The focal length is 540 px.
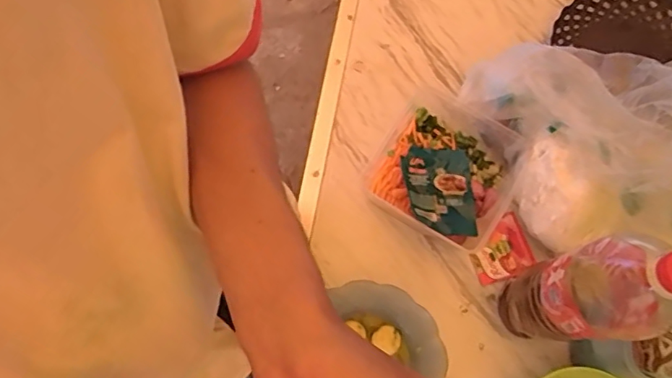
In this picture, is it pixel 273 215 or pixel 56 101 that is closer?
pixel 56 101

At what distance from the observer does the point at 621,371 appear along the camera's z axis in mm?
578

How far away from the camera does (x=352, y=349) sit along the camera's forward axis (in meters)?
0.248

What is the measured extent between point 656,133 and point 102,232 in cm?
54.2

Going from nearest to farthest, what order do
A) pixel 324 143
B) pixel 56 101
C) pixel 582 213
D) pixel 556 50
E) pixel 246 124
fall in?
pixel 56 101 → pixel 246 124 → pixel 582 213 → pixel 556 50 → pixel 324 143

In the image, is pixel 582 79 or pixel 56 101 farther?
pixel 582 79

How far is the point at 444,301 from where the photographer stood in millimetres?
683

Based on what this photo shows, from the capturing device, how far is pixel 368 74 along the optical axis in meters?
0.759

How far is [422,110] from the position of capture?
0.708 meters

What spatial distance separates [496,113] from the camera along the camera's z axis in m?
0.675

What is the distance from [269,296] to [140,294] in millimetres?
98

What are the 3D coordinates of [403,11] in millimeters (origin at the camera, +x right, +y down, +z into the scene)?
(101, -264, 799)

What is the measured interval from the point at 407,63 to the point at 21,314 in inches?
24.44

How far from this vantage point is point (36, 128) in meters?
0.226

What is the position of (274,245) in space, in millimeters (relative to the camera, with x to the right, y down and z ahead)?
(-33, 31, 289)

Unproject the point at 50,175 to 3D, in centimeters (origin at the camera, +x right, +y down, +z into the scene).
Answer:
(-12.9, -0.6, 24.3)

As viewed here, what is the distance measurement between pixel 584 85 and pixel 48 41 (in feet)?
1.889

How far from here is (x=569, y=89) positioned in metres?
0.623

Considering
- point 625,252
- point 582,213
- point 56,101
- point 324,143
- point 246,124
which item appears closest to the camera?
point 56,101

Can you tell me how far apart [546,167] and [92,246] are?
1.724 feet

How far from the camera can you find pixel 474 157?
2.358 feet

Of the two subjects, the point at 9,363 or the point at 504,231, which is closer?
the point at 9,363

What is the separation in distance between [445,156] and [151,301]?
18.10 inches
